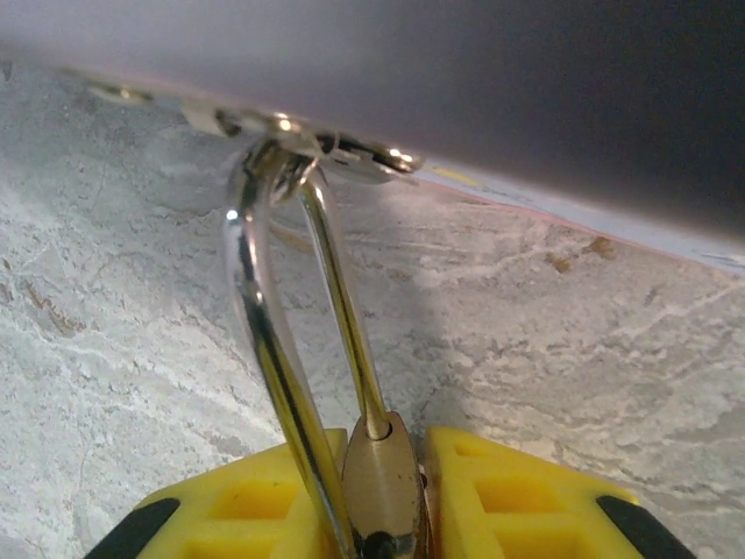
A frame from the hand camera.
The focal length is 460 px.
**Measure the gap from the fingertips to the padlock seen at (381, 495). Answer in cm. Reply in plain English.**
Roughly 1.8cm.

